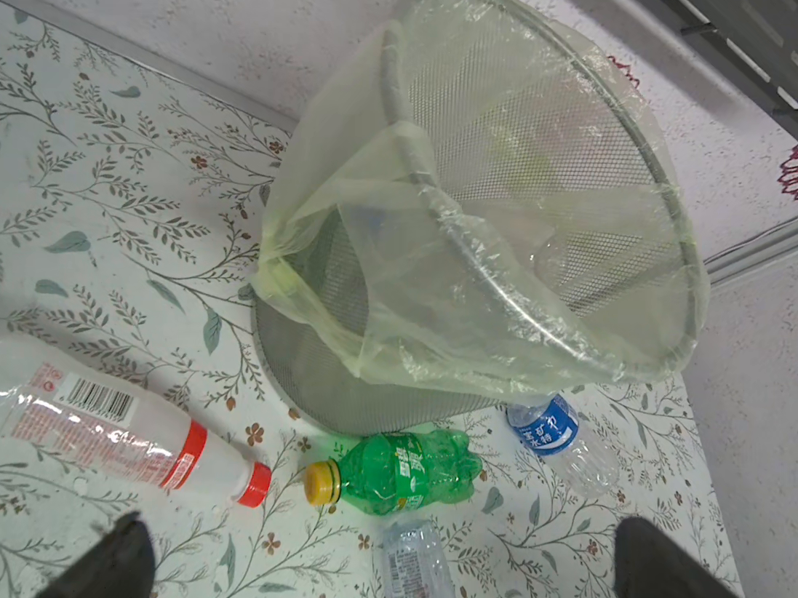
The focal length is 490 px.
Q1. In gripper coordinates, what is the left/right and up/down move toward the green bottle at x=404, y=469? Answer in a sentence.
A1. It's 6 millimeters to the right and 231 millimeters down in the gripper's frame.

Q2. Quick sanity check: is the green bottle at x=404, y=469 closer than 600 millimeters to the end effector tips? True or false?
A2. true

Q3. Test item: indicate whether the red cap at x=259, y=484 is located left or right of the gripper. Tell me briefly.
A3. Hmm, left.

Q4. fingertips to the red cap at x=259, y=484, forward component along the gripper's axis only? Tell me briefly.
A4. Approx. 193 millimeters.

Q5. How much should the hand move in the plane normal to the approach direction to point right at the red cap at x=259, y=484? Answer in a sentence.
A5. To line the gripper up with the red cap at x=259, y=484 in its own frame, it should move 102 millimeters to the left and 210 millimeters down.

